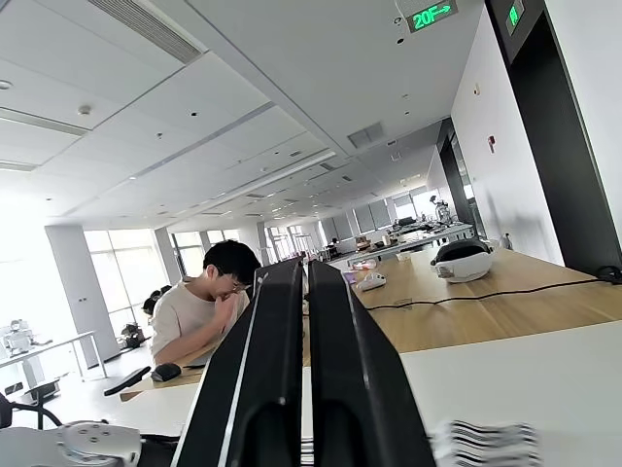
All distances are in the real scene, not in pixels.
Between pixel (44, 49) and pixel (600, 283), the distance is two hundred sixty-two centimetres.
Of pixel (525, 427) and pixel (600, 283), the lower depth value goes to pixel (525, 427).
Pixel (82, 52) lies at roughly one hundred seventy-two centimetres from the camera.
Between pixel (103, 437) and pixel (44, 49), the object deeper in the scene is pixel (44, 49).
